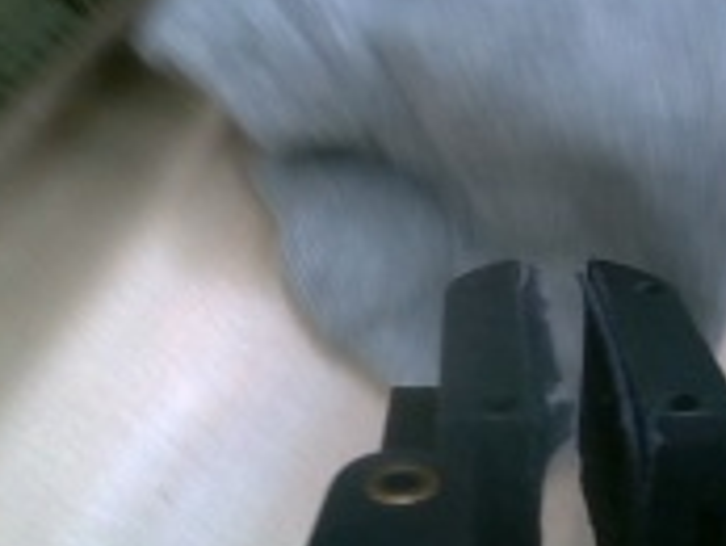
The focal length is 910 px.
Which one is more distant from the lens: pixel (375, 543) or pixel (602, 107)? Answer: pixel (602, 107)
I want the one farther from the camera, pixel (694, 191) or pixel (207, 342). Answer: pixel (207, 342)
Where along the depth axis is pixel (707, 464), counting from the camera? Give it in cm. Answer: 6.7
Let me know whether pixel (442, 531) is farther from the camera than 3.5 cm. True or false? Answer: true
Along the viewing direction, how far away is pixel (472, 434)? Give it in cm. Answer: 6.9
